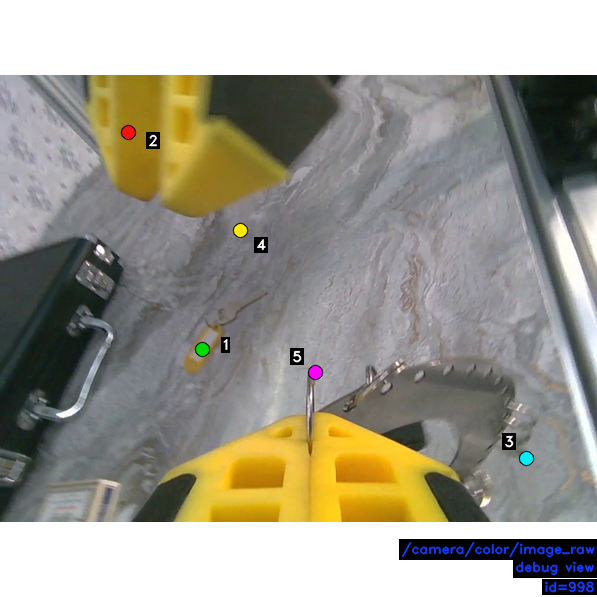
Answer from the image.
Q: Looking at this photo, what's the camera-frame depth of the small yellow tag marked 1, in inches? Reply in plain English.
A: 12.8 inches from the camera.
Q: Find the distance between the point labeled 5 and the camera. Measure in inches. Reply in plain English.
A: The camera is 10.5 inches from the point labeled 5.
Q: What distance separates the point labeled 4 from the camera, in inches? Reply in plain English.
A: I'd say 15.9 inches.
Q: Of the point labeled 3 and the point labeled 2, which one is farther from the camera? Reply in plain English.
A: Looks like the point labeled 3.
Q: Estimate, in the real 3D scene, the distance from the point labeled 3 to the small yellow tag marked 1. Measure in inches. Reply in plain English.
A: Just about 9.9 inches.
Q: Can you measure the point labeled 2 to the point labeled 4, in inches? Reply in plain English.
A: About 10.8 inches.
